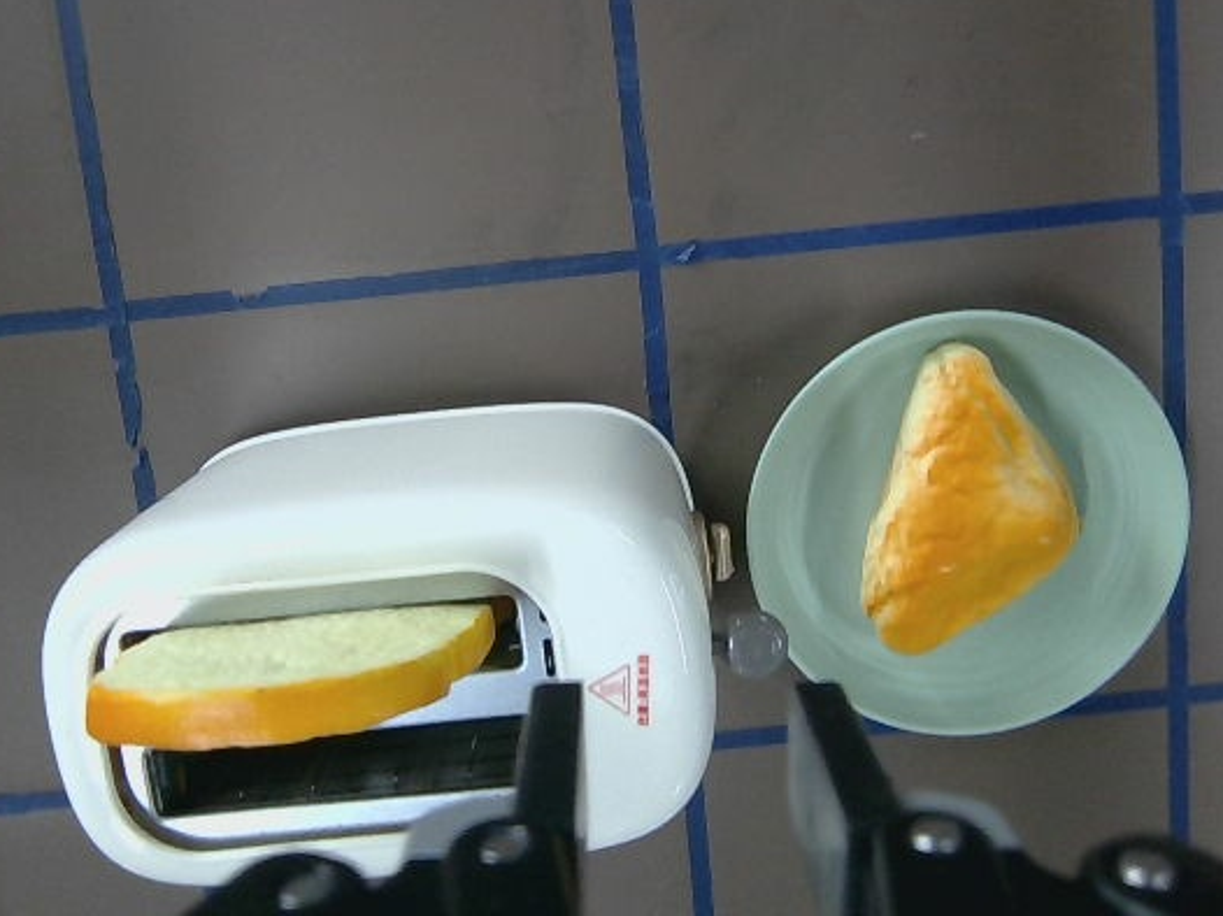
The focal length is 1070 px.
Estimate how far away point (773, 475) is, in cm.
48.8
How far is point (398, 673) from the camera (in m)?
0.291
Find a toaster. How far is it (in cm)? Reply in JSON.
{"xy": [552, 514], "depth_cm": 34.8}
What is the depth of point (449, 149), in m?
0.485
